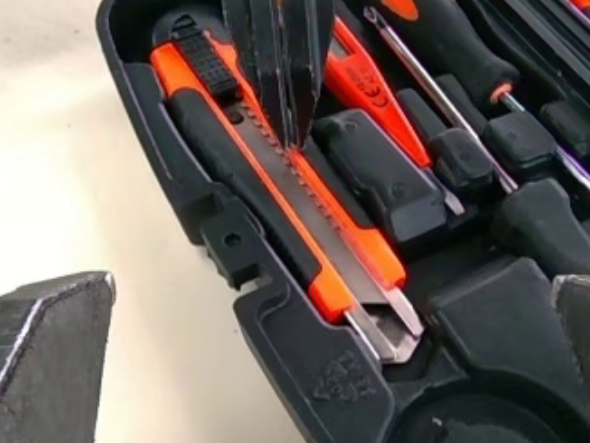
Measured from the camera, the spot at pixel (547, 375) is 18.5 cm away.
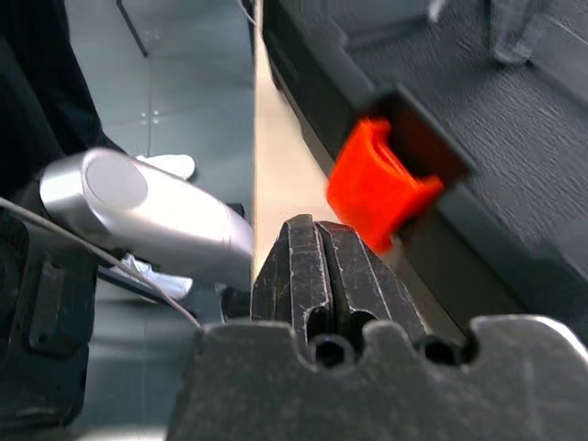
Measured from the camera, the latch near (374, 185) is 10.8 cm away.
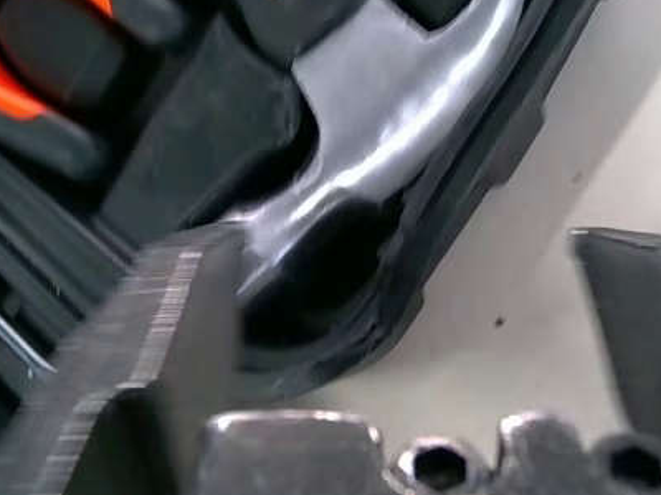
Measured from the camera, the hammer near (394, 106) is 11.7 cm away.
